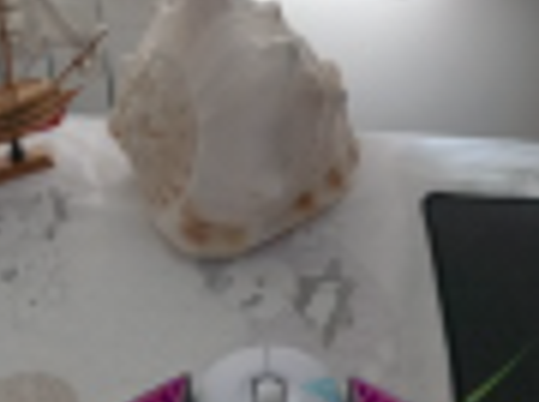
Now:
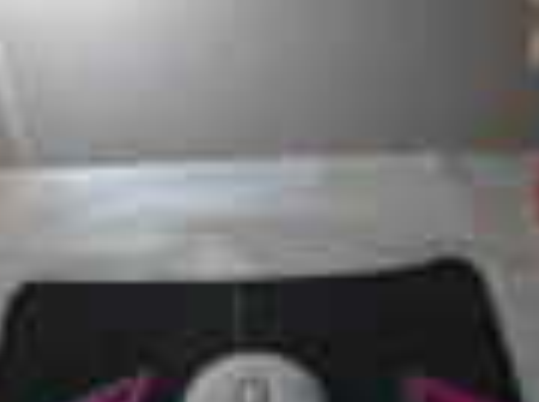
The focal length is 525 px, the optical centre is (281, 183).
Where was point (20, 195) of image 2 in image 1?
[388, 145]
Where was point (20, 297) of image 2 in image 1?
[429, 202]
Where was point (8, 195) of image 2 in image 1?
[377, 145]
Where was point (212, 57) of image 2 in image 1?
[448, 83]
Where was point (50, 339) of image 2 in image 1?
[463, 221]
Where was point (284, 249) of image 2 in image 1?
out of view
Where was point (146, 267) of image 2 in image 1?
[503, 188]
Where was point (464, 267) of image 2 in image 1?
out of view
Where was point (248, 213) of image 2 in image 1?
out of view
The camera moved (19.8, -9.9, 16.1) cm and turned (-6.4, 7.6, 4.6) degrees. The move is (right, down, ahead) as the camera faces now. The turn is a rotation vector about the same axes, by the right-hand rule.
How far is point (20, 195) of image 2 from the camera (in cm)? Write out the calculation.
Same point in image 1: (388, 145)
Lens distortion: too large to triangulate
Estimated depth: about 30.6 cm
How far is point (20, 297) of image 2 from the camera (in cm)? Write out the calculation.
Same point in image 1: (429, 202)
Lens distortion: too large to triangulate
Estimated depth: about 24.6 cm
